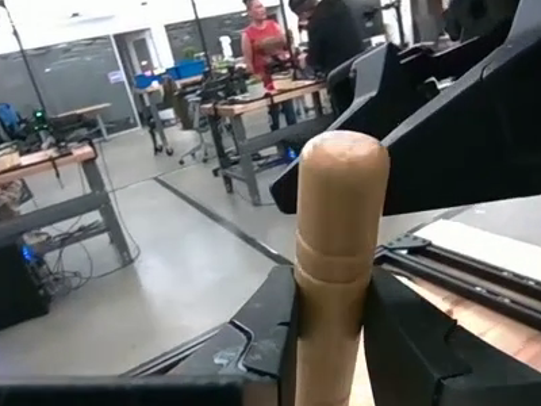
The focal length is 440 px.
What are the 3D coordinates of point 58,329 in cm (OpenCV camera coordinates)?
(-120.1, 72.1, 251.3)

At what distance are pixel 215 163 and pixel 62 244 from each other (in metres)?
2.275

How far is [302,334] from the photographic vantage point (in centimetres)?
7.1

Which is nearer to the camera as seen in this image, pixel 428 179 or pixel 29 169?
pixel 428 179

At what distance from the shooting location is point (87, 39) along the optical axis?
493.3 centimetres

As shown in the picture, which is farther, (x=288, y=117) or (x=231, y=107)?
(x=288, y=117)

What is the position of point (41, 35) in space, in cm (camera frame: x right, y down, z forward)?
(-237.9, -173.3, 471.7)

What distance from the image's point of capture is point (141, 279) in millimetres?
2905

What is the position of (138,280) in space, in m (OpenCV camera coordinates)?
(-0.860, 0.512, 2.893)

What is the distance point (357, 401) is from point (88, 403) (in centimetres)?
50.2

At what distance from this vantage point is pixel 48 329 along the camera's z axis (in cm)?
253.8

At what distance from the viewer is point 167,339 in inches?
87.38

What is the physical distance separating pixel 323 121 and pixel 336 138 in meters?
3.430

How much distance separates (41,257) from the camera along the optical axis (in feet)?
9.122

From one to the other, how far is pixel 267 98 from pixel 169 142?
256.3 centimetres

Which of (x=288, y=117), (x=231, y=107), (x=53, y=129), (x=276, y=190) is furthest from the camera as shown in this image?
(x=288, y=117)

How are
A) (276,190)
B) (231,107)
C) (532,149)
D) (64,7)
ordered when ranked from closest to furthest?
(532,149)
(276,190)
(231,107)
(64,7)

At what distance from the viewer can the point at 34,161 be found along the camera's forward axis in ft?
8.860

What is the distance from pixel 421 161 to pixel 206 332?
222.8 centimetres

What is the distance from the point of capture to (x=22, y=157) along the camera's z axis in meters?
2.861

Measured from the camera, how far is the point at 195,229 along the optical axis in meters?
3.531

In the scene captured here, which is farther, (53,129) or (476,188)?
(53,129)

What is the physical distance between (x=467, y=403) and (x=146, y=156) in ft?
18.458
